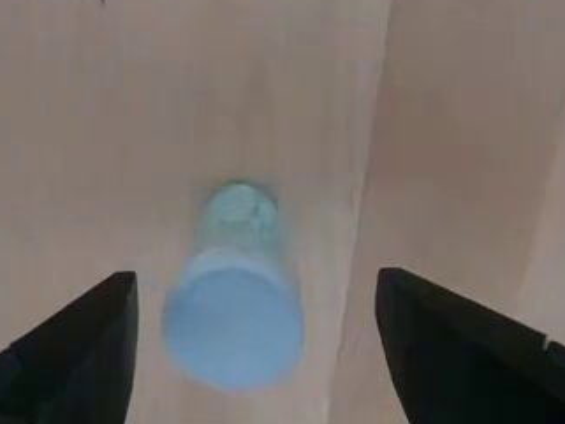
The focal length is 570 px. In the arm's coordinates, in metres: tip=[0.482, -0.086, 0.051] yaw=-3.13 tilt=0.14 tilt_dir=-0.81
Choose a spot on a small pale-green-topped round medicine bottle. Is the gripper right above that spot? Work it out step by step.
Small pale-green-topped round medicine bottle: at (234, 299)
Going straight down, the gripper lands at: (259, 301)
Error right in the image: about -0.004 m
Error up in the image: about 0.002 m
Image right, in the arm's axes = (cos(yaw), sin(yaw)) = (cos(-3.13), sin(-3.13)) = (-1.000, -0.012)
Image up, in the arm's axes = (-sin(yaw), cos(yaw)) = (0.012, -1.000)
Move = error right * image right + error up * image up = -0.004 * (-1.000, -0.012) + 0.002 * (0.012, -1.000) = (0.004, -0.002) m
Target = tip + move = (0.482, -0.086) + (0.004, -0.002) = (0.486, -0.088) m
Distance to move = sqrt(0.004^2 + (-0.002)^2) = 0.004 m
Lined up (within 0.02 m)? 0.004 < 0.02, so yes
